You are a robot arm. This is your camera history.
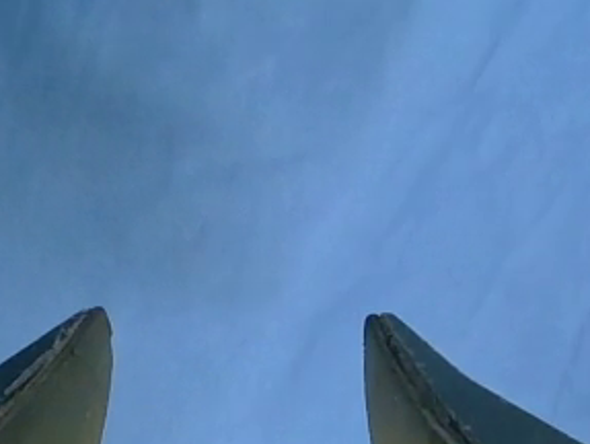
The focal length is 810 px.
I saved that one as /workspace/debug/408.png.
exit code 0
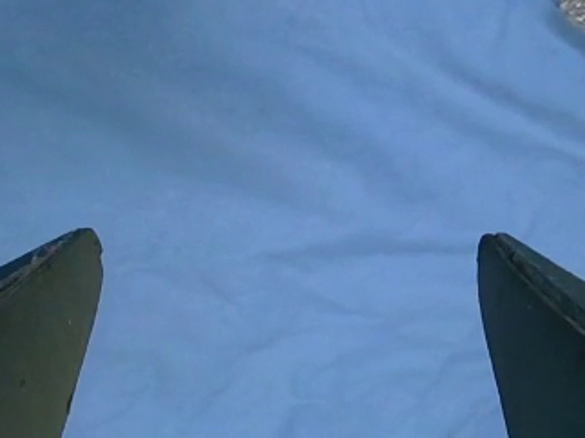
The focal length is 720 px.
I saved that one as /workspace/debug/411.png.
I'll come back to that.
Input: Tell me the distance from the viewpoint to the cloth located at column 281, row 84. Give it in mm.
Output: about 280 millimetres
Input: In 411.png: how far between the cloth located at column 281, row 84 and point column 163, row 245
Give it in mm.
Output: about 84 millimetres
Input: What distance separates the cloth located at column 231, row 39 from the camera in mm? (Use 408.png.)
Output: about 221 millimetres
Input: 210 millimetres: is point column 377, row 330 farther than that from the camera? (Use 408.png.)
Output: nope
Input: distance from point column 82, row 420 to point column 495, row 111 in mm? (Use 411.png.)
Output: about 245 millimetres
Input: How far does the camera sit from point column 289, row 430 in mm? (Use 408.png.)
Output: about 289 millimetres
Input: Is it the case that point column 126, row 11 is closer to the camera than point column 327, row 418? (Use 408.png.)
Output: yep
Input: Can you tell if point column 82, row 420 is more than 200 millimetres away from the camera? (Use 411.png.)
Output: yep
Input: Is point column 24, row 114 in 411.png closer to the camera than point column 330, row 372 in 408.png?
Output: yep
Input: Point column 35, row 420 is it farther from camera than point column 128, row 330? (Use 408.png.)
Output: nope
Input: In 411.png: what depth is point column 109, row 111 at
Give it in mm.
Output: about 256 millimetres
